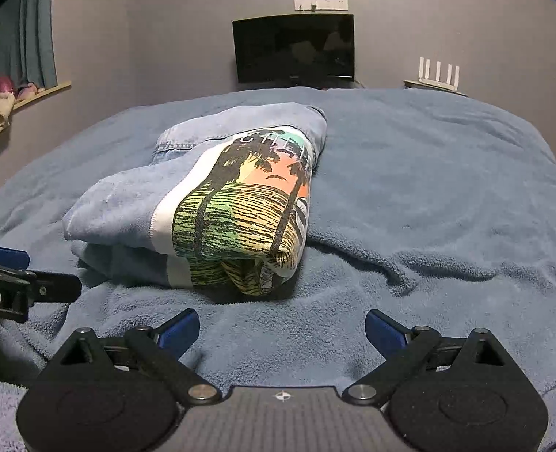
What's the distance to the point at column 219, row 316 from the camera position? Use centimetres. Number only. 18.6
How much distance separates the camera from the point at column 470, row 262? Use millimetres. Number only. 197
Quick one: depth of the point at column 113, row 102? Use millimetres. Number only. 2030
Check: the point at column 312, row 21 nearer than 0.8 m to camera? no
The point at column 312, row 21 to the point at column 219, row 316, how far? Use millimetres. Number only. 1990
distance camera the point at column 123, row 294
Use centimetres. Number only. 20.6
